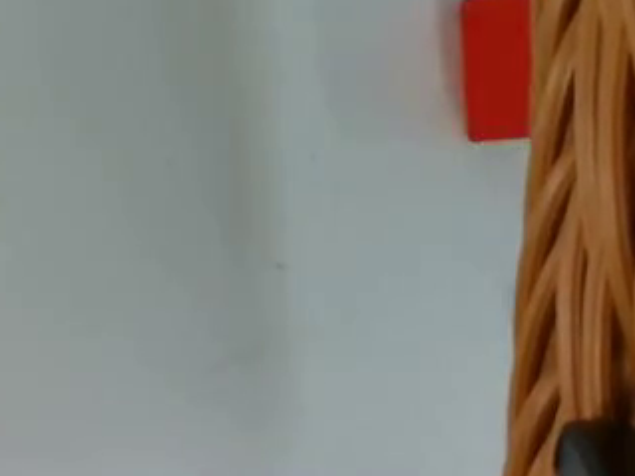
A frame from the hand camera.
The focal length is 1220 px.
Question: Estimate the camera's range to point (58, 228).
(A) 25.8 inches (B) 13.0 inches (C) 6.6 inches
Answer: B

Question: The cube seen at (496, 62) is less than 10 inches from camera, true?
(A) Yes (B) No
Answer: B

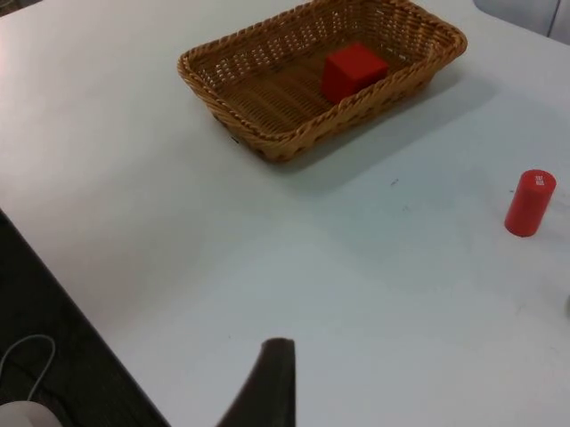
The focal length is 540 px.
Question: Estimate the camera's range to the cube seen at (354, 70).
(A) 22.7 inches (B) 34.8 inches (C) 14.7 inches (D) 53.5 inches
Answer: A

Question: Point (550, 84) is less than 10 inches from camera, true?
(A) No (B) Yes
Answer: A

